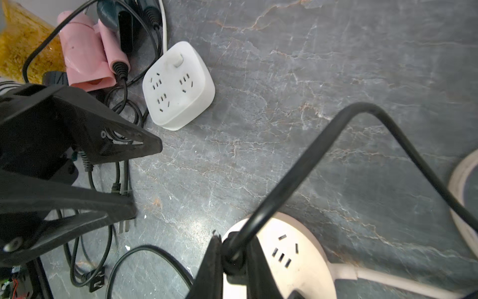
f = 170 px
Jaw opening for the white power strip @ (178, 84), in centimeters?
Approximately 10.0 centimetres
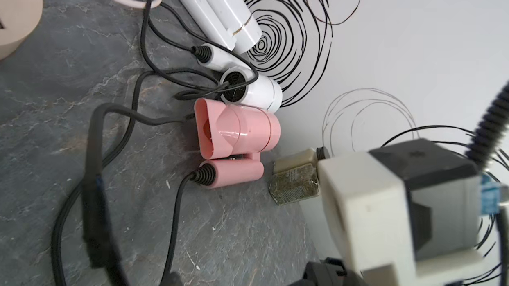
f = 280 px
Jaw opening for the pink blow dryer, in centimeters?
Approximately 10.1 centimetres
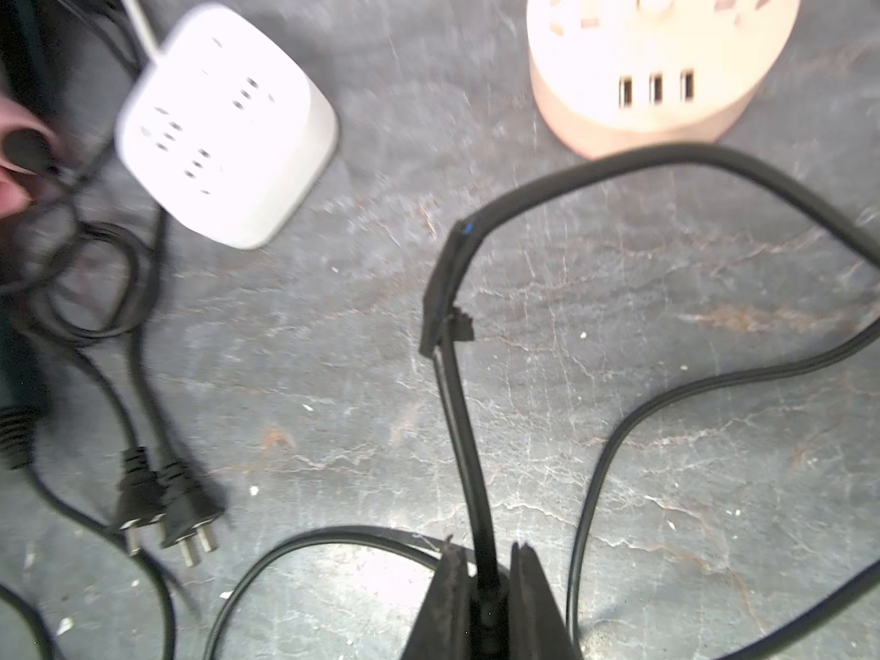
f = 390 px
Jaw opening for the white square power strip, in centimeters?
Approximately 10.6 centimetres
